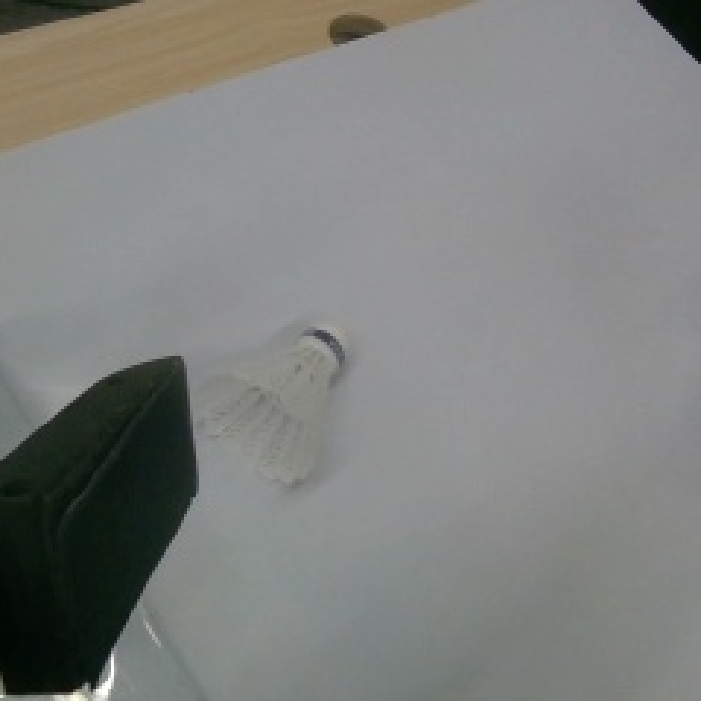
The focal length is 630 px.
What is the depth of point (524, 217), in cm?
41.3
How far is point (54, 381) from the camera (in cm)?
29.3
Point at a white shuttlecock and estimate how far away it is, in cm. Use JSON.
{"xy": [261, 401], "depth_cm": 31.5}
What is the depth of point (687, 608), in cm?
32.9
